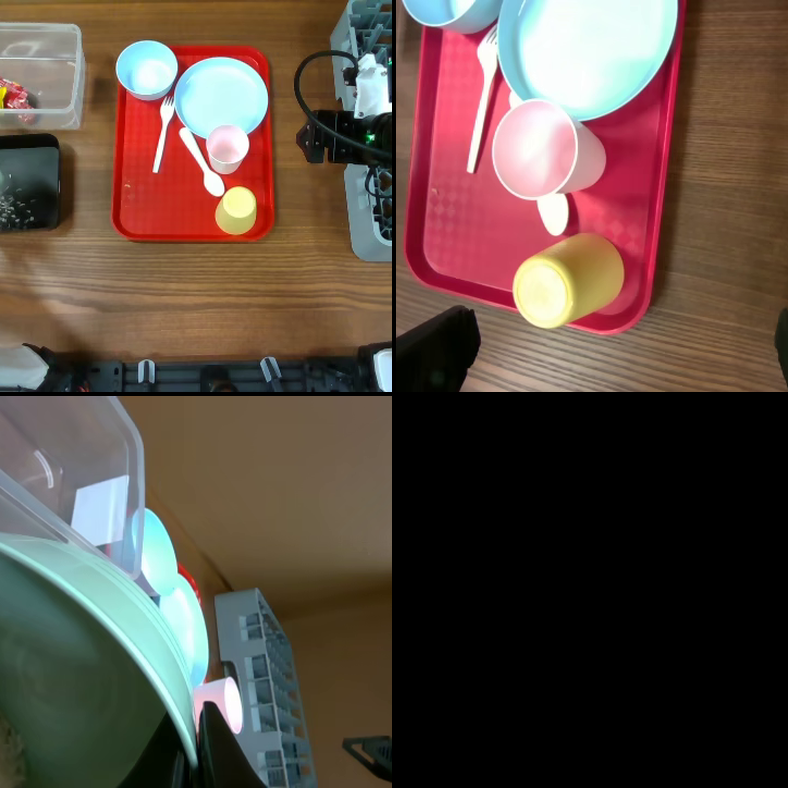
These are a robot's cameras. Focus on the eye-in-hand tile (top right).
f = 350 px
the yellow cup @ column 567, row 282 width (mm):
62
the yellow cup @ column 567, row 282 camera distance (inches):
10
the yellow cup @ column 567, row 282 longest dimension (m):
0.10
